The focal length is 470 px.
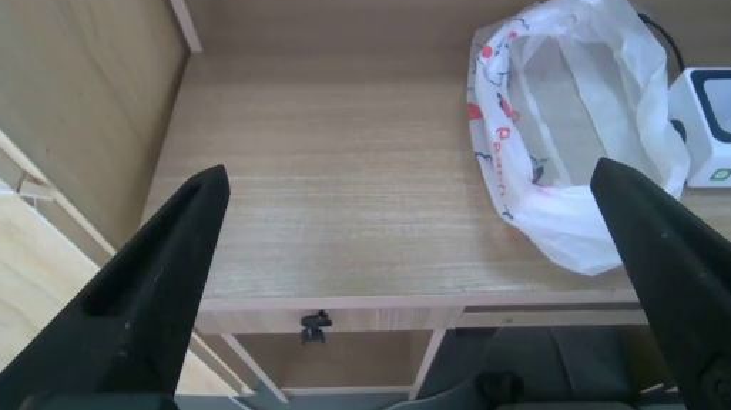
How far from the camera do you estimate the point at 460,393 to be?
1003mm

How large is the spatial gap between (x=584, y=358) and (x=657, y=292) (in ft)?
3.531

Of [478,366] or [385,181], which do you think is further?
[478,366]

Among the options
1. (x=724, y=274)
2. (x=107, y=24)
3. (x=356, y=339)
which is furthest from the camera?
(x=356, y=339)

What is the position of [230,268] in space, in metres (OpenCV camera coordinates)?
(-0.119, 0.056, 0.416)

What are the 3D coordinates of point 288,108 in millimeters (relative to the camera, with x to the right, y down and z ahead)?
(-85, -106, 520)

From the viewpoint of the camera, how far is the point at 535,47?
557 mm

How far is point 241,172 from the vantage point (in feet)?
1.548

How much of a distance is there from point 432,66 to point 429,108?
0.234 ft

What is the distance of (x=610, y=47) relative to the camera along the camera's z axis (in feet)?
1.732

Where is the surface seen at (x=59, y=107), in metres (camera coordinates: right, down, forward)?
(-0.235, -0.075, 0.358)

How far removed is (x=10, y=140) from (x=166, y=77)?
0.234 meters

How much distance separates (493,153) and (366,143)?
139mm

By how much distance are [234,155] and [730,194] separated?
1.638 feet

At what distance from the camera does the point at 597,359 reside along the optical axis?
1.038 meters

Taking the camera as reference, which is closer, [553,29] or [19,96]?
[19,96]

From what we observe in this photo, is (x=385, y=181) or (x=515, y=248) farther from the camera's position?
(x=385, y=181)

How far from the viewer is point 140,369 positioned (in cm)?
8.1

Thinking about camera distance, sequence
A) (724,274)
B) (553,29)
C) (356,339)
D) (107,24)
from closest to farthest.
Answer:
(724,274), (107,24), (553,29), (356,339)

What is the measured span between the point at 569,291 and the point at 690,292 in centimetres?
34.5

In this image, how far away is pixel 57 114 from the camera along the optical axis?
0.357 metres

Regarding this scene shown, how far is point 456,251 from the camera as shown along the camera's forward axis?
427 mm

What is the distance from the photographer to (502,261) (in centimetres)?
42.2
